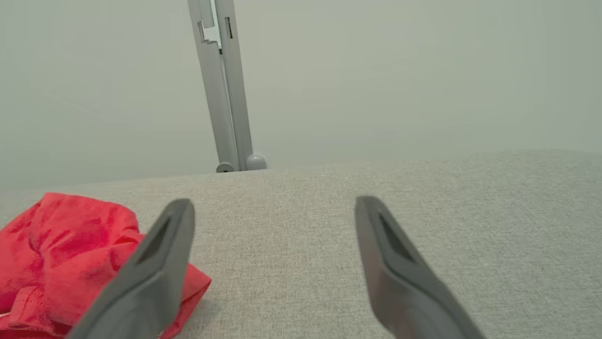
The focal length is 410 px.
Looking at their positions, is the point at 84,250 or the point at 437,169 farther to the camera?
the point at 437,169

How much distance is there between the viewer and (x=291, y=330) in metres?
0.261

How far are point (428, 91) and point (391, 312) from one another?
0.712m

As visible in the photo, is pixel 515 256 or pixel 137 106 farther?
pixel 137 106

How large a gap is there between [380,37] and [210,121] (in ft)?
1.086

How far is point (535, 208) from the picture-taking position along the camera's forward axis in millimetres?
377

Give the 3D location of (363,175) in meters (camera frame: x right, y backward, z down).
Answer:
(0.067, -0.449, 0.007)

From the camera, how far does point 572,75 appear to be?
29.03 inches

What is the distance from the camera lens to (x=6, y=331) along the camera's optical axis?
0.704 ft

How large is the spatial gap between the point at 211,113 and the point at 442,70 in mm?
412

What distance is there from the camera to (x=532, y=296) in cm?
28.1

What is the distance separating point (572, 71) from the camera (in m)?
0.735

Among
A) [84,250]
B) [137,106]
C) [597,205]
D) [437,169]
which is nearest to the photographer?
[84,250]

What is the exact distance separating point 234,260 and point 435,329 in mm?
265

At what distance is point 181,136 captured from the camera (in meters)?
0.760

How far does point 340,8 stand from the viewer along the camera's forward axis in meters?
0.678

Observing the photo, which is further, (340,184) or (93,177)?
(93,177)

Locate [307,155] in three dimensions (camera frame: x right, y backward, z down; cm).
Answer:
(1.4, -79.8, -2.7)

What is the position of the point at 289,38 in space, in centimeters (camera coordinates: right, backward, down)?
(-2.0, -69.9, -22.3)

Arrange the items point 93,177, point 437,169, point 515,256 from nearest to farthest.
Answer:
point 515,256, point 437,169, point 93,177

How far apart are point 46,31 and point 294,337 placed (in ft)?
2.262

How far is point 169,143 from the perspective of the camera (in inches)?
30.15

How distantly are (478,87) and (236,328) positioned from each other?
0.645 meters
